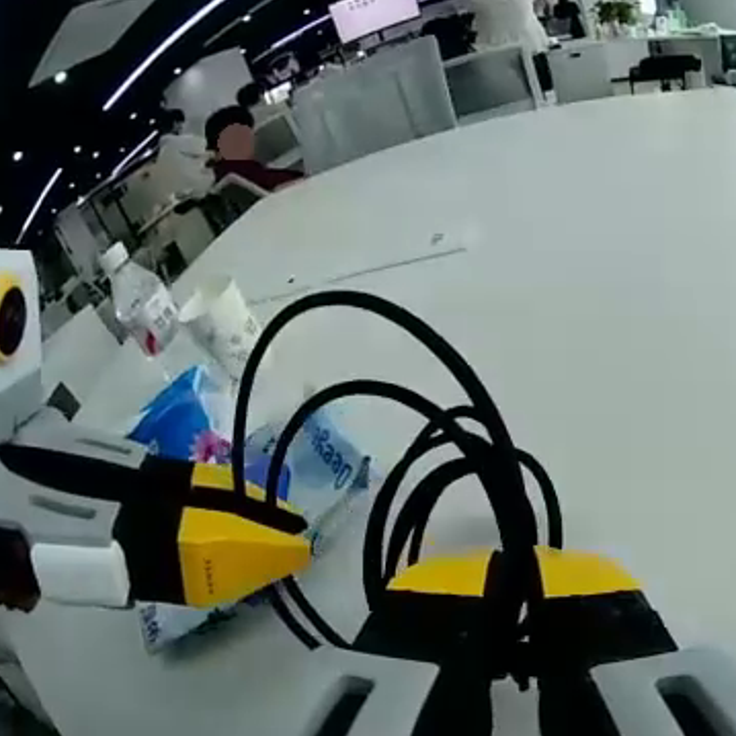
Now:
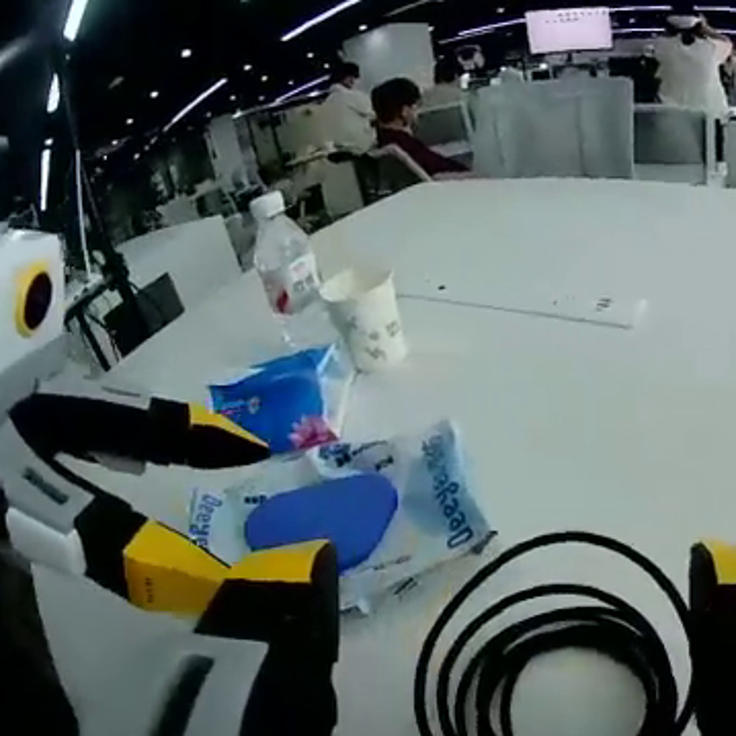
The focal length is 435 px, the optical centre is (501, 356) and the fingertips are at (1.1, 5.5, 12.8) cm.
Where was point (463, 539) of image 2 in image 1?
[345, 476]
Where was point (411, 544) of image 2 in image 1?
[306, 502]
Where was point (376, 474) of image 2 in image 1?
[265, 457]
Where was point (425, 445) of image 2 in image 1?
[296, 412]
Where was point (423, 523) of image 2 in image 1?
[312, 480]
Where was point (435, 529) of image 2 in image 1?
[322, 480]
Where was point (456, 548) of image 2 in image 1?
[342, 487]
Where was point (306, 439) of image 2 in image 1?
[204, 454]
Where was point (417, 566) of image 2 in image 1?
[315, 519]
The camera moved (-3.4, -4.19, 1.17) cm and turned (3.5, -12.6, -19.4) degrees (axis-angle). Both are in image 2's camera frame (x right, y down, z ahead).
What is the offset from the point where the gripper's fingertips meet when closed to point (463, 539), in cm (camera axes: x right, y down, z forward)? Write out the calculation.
In image 1: (345, 476)
Lens distortion: too large to triangulate
Estimated depth ≈ 21.3 cm
Right of the camera ≈ -2.0 cm
Down from the camera ≈ 9.6 cm
Offset = (right, down, depth) − fingertips = (-2.0, 9.6, 21.3) − (1.1, 5.5, 12.8) = (-3.1, 4.1, 8.5) cm
Between the fingers? no
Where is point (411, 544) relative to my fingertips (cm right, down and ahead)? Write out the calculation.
In image 1: (306, 502)
Lens distortion: too large to triangulate
Estimated depth ≈ 22.4 cm
Right of the camera ≈ -5.1 cm
Down from the camera ≈ 10.5 cm
Offset = (right, down, depth) − fingertips = (-5.1, 10.5, 22.4) − (1.1, 5.5, 12.8) = (-6.2, 5.0, 9.6) cm
Between the fingers? no
